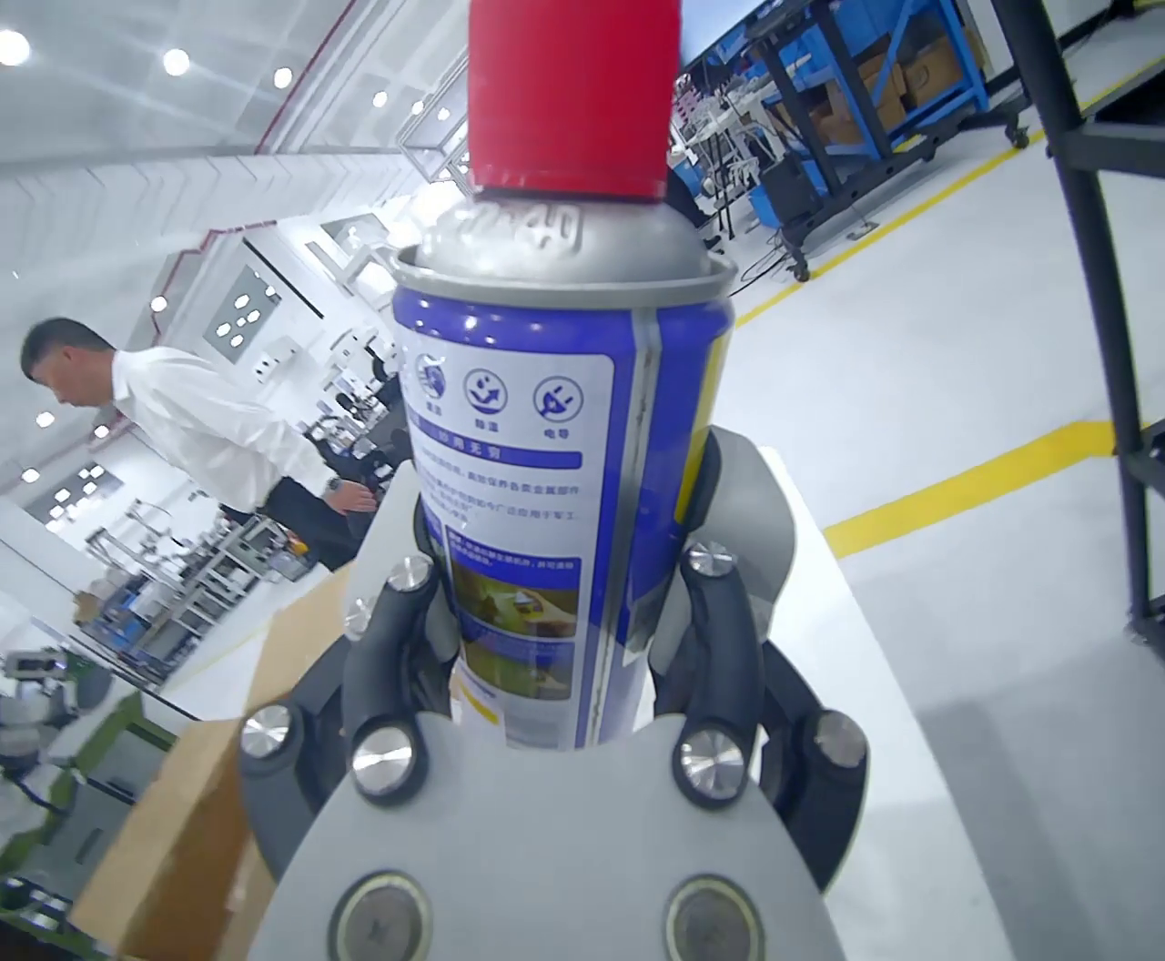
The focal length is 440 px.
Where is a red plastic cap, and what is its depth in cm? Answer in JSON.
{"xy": [572, 85], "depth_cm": 5.8}
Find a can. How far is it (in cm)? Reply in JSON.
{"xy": [564, 338], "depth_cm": 6.1}
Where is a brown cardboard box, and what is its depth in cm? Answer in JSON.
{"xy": [184, 885], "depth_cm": 36.8}
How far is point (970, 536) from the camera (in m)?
0.80
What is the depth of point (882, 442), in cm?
112.1
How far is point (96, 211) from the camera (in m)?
3.07
